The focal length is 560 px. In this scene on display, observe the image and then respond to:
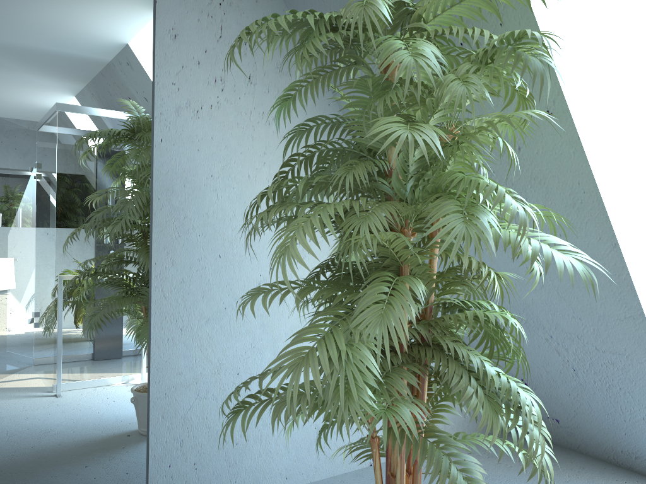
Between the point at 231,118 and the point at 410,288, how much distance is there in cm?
126

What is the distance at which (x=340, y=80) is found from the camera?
167cm

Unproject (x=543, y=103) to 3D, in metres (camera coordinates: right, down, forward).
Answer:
(0.76, -0.48, 1.92)

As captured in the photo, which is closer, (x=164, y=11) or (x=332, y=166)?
(x=332, y=166)

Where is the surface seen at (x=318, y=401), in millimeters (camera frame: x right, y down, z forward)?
(-10, 377, 1320)

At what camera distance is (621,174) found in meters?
2.07

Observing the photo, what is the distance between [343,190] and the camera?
1524 mm

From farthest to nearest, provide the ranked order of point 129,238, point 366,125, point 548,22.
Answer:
point 129,238
point 548,22
point 366,125

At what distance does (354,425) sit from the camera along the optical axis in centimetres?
280

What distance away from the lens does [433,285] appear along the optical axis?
1.49m

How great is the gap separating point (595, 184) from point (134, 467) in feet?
6.69

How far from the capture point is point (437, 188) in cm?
136

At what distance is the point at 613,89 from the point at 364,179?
1213 millimetres

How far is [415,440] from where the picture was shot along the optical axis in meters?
1.38

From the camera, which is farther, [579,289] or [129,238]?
[579,289]

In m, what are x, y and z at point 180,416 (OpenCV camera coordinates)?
(-0.58, 0.72, 2.29)

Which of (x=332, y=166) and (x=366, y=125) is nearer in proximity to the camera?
(x=366, y=125)

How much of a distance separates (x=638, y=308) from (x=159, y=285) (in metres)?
1.89

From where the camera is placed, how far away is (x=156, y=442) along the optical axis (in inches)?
87.9

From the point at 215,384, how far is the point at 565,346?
1619 mm

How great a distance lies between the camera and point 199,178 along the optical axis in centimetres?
232

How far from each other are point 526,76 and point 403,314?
3.63ft

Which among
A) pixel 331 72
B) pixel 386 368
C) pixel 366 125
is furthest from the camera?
pixel 331 72
